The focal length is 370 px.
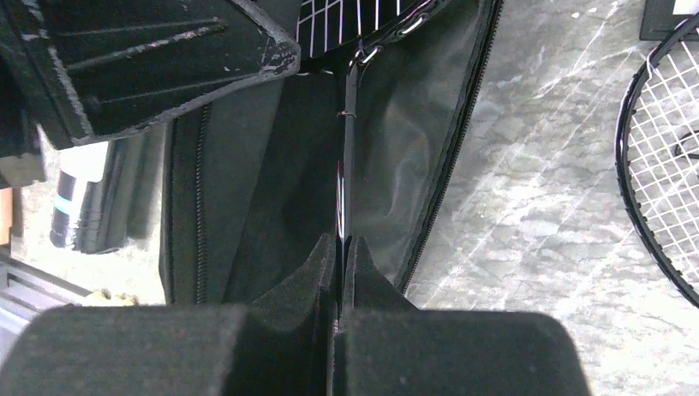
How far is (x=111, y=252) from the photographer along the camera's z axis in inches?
15.98

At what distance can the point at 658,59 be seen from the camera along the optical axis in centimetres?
21.7

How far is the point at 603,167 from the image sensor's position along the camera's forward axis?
0.26 metres

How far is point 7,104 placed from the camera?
95 mm

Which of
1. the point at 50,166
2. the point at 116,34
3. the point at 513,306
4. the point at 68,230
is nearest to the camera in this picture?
the point at 116,34

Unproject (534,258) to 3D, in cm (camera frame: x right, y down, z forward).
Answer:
(14.4, 4.7, 28.4)

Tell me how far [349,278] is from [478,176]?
22.1 centimetres

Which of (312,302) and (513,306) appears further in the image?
(513,306)

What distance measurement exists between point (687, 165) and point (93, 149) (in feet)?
1.55

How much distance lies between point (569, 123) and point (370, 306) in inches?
10.02

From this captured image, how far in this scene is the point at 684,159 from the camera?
245 mm

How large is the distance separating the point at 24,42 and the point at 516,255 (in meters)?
0.30

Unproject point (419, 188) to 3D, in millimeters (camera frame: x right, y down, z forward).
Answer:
(42, -6, 223)

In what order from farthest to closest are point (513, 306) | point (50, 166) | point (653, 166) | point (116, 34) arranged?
1. point (50, 166)
2. point (513, 306)
3. point (653, 166)
4. point (116, 34)

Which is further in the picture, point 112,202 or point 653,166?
point 112,202

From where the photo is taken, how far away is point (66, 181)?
1.148ft

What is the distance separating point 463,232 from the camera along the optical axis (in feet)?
0.98

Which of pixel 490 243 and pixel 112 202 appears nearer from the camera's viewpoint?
pixel 490 243

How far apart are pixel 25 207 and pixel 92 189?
0.649 feet

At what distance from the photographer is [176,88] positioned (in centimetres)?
12.3

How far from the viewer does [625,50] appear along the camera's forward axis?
24.9 cm

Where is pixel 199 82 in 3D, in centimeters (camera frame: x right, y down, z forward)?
(-5.1, -3.9, 12.7)

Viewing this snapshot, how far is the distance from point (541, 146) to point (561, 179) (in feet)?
0.10
